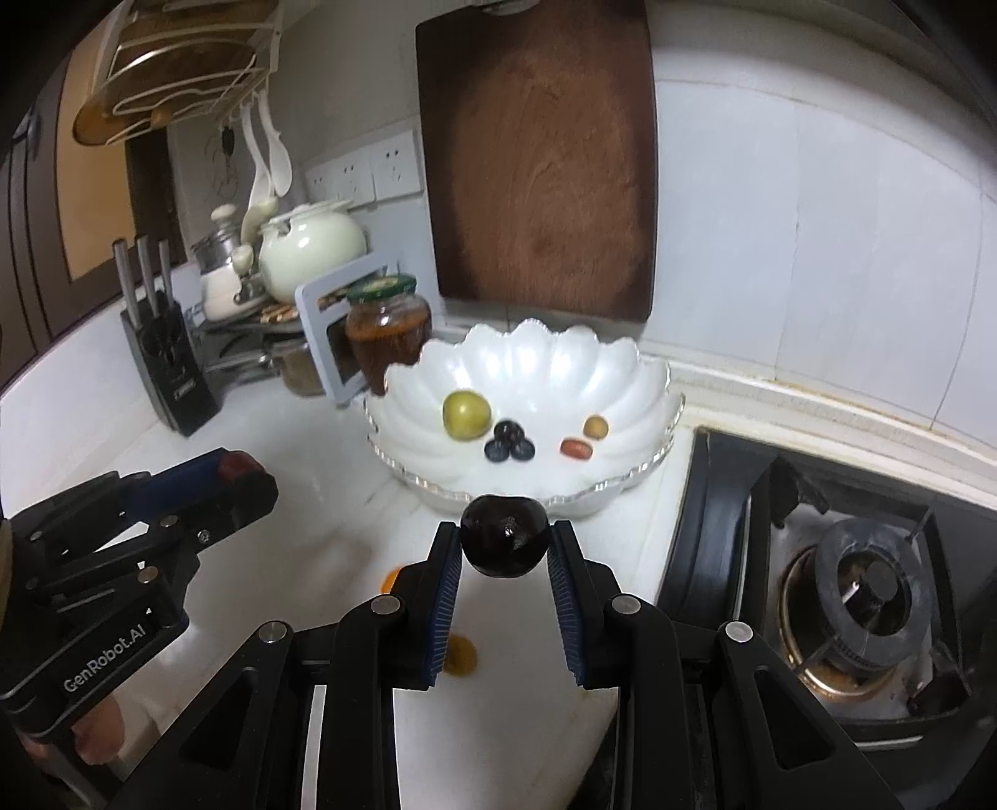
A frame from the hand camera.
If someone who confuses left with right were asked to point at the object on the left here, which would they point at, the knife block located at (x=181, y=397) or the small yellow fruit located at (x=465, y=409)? The small yellow fruit.
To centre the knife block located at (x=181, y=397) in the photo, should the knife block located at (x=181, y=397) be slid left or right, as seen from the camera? Right.
